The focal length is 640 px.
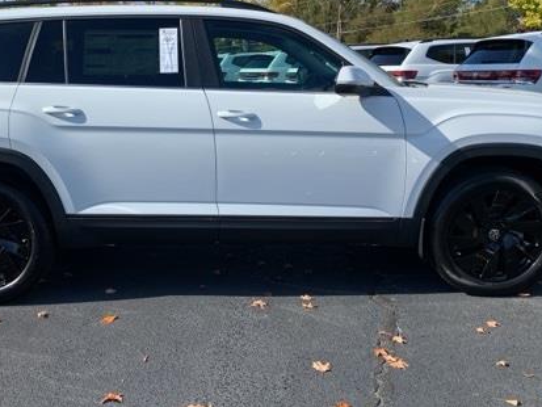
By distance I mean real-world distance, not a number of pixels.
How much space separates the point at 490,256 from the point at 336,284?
1036 mm

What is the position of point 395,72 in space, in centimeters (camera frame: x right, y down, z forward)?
(279, -294, 1446)

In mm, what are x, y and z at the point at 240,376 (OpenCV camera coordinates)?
(-160, 884, 3355)

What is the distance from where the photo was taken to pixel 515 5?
114 feet

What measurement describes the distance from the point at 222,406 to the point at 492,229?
225 centimetres

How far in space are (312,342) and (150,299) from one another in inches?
47.0

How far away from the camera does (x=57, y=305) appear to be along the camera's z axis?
165 inches

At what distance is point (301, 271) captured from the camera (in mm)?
4894

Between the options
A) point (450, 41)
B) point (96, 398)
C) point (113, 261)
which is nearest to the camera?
point (96, 398)

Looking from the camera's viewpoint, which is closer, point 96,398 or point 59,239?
point 96,398

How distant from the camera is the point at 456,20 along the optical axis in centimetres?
6276

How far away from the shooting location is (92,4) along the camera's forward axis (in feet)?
14.0

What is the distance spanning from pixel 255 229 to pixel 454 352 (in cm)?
136

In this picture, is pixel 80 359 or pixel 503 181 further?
pixel 503 181

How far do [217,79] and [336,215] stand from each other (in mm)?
1163

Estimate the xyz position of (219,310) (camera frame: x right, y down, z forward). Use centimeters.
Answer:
(-33, 68, 415)

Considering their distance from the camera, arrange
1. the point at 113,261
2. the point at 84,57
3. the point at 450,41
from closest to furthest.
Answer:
the point at 84,57, the point at 113,261, the point at 450,41

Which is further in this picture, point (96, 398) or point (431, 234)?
point (431, 234)

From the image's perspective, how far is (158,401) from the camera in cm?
310

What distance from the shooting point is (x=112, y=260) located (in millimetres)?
5087

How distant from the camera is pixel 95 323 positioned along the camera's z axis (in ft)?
12.8

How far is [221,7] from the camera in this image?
425 centimetres

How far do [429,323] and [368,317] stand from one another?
364 millimetres
